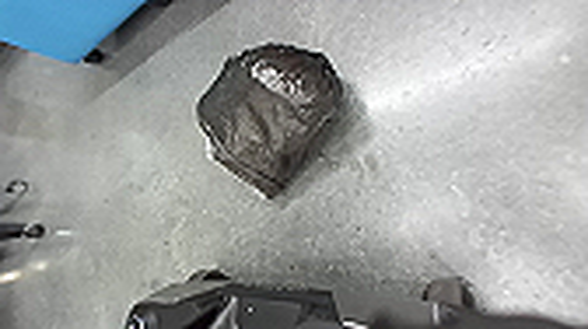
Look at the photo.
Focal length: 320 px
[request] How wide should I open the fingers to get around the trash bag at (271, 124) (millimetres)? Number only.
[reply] 254
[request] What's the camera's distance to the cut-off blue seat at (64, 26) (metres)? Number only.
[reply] 1.096
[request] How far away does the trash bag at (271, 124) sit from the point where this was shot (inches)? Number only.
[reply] 26.3
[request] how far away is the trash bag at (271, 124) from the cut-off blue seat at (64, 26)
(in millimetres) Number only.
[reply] 949
